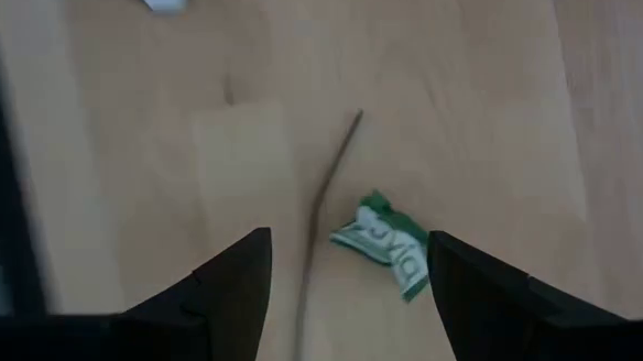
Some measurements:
point (339, 353) depth: 0.16 m.
spatial distance point (221, 43) to point (76, 162): 0.08 m.
point (76, 162) distance from viewpoint: 0.16 m.
3D distance between point (23, 32) and point (339, 353): 0.20 m.
